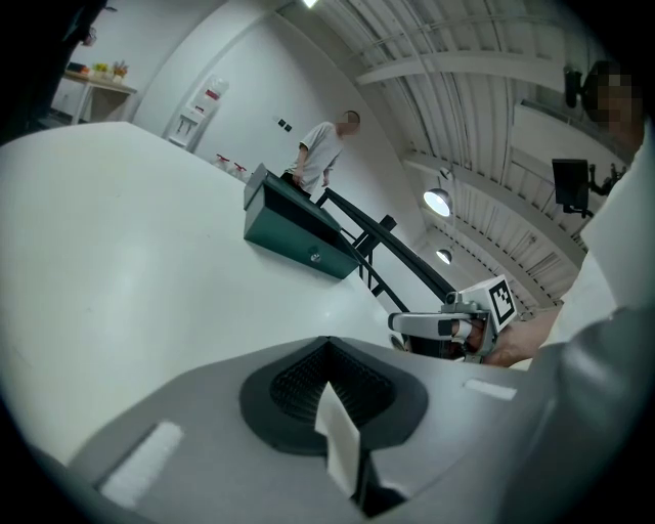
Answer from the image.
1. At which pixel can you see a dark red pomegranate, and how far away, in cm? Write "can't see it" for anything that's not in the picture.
can't see it
2. Do you have the box in sight? (Y/N)
Y
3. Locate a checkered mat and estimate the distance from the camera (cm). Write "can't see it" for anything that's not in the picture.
can't see it
